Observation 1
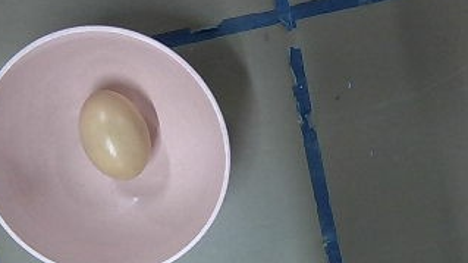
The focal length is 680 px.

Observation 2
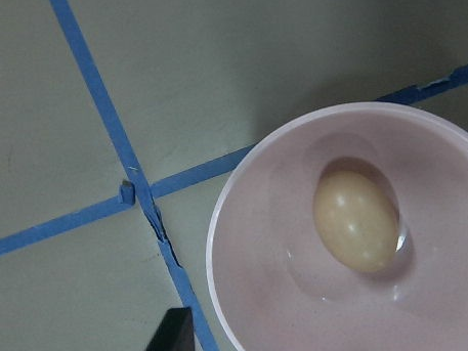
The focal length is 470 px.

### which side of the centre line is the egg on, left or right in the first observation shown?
left

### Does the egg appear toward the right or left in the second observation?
right

